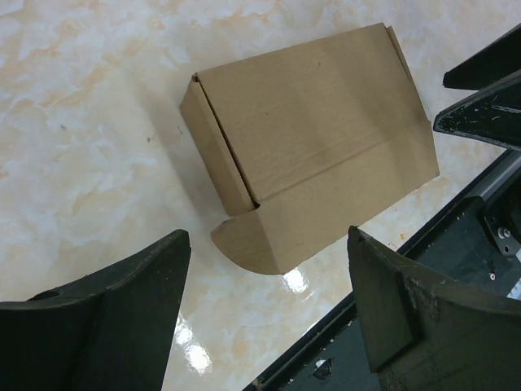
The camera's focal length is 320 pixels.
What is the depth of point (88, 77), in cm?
21.8
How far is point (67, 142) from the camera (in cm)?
20.9
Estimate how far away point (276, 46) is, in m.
0.280
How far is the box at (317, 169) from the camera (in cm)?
22.5
